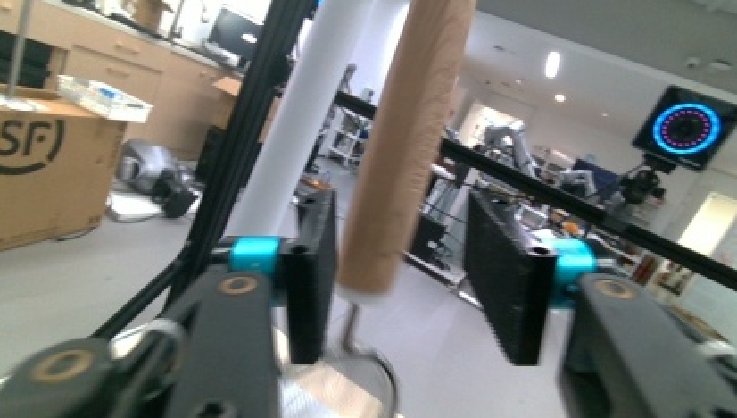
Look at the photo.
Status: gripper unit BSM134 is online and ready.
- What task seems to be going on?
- Handling a wooden-handled utensil
- Is the point at (x=272, y=61) or is the white pole @ (x=318, y=100) the farther one from the camera? Answer in a sentence.
- Of the pair the point at (x=272, y=61) and the white pole @ (x=318, y=100), the one farther out is the point at (x=272, y=61).
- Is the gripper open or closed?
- The gripper is open.
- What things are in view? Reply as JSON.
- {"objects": ["gripper fingers", "wooden handle", "white pole", "black frame bars", "cardboard box", "cabinets", "monitor", "robot arms", "device with glowing ring", "ceiling light"]}
- Quick check: how far is the white pole @ (x=318, y=100) from the point at (x=272, y=61)? Answer in a sentence.
- The real-world distance between the white pole @ (x=318, y=100) and the point at (x=272, y=61) is approximately 0.93 m.
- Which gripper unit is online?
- BSM134
